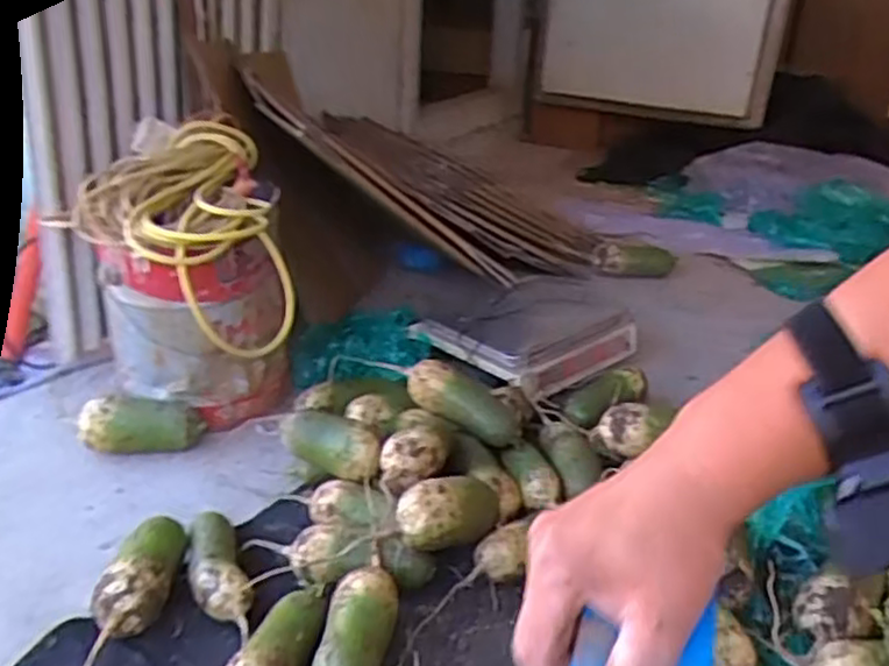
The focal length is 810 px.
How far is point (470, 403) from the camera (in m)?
1.142
